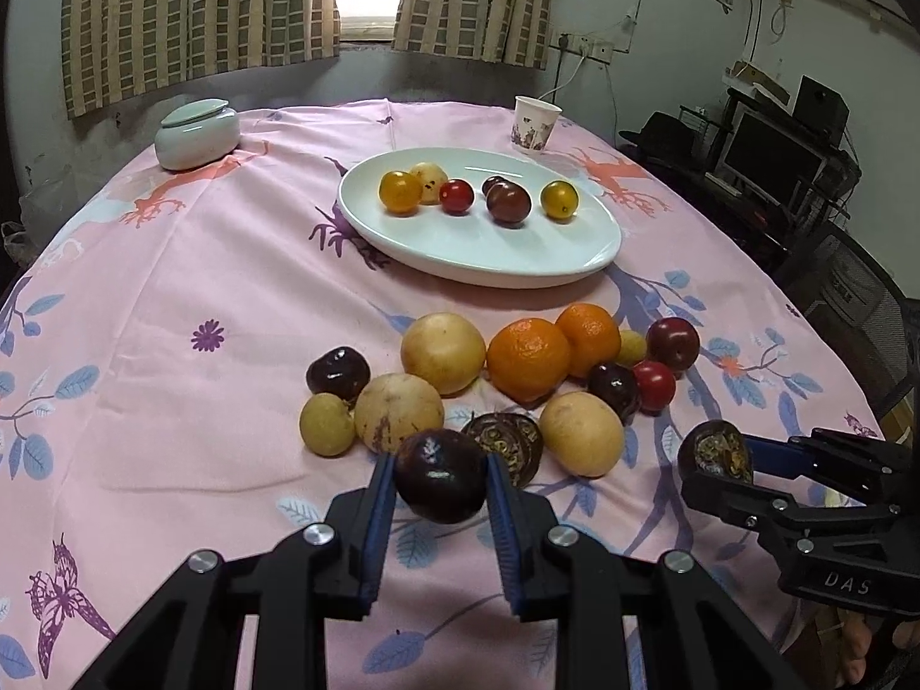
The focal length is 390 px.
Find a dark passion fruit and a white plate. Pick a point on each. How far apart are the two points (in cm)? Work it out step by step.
Dark passion fruit: pixel (440, 468), depth ≈ 10.8 cm
White plate: pixel (469, 247), depth ≈ 30.8 cm
Difference in the image plane ≈ 12.6 cm
Depth difference = 30.8 - 10.8 = 20.0 cm
Straight-line distance = √(difference in the image plane² + depth difference²) = √(12.6² + 20.0²) = 23.6 cm
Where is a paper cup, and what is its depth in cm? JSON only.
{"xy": [535, 119], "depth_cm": 47.6}
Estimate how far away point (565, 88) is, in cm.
105.7
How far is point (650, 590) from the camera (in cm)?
6.3
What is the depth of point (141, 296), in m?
0.241
